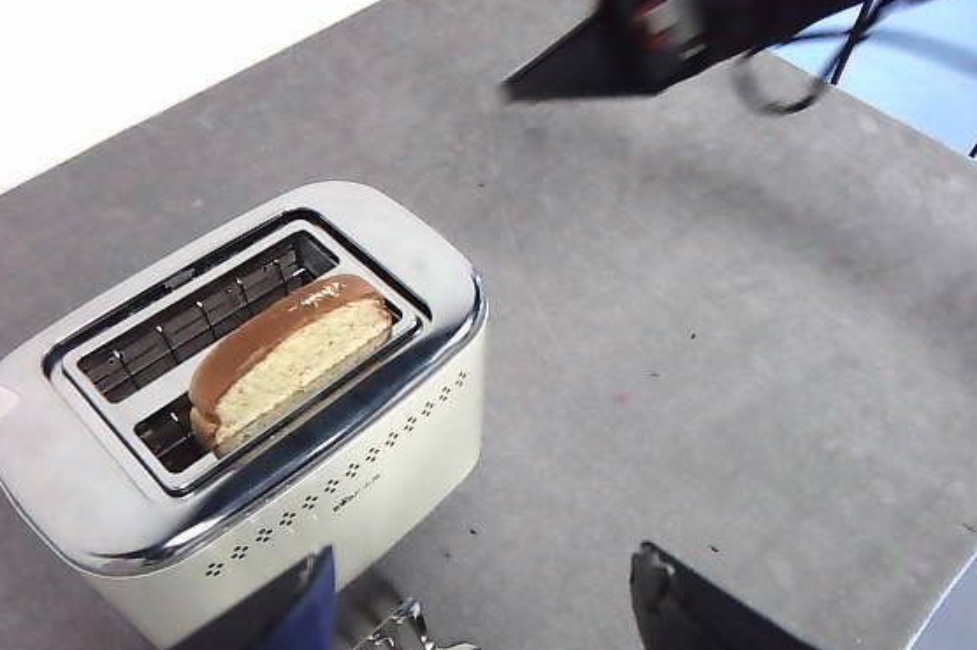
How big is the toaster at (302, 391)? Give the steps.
Physical size: about 24.6 cm
Opposite edges: (48, 544), (480, 284)
Apparent size = sqrt((480 - 48)^2 + (544 - 284)^2) = 504 px
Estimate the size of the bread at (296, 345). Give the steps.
Physical size: about 10.3 cm
Opposite edges: (191, 421), (374, 290)
Apparent size = sqrt((374 - 191)^2 + (421 - 290)^2) = 225 px
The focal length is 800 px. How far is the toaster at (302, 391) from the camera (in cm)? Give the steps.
Distance from the camera = focal length * physical size / apparent size = 800 * 24.6 / 504 = 39.0 cm
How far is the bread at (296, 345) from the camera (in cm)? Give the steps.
Distance from the camera = focal length * physical size / apparent size = 800 * 10.3 / 225 = 36.6 cm
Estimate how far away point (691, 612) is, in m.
0.104
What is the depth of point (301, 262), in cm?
47.5
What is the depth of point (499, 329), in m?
0.656
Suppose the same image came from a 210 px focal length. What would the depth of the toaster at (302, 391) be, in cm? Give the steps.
Distance from the camera = focal length * physical size / apparent size = 210 * 24.6 / 504 = 10.2 cm
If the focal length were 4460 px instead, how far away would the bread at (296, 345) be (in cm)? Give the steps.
Distance from the camera = focal length * physical size / apparent size = 4460 * 10.3 / 225 = 204.2 cm
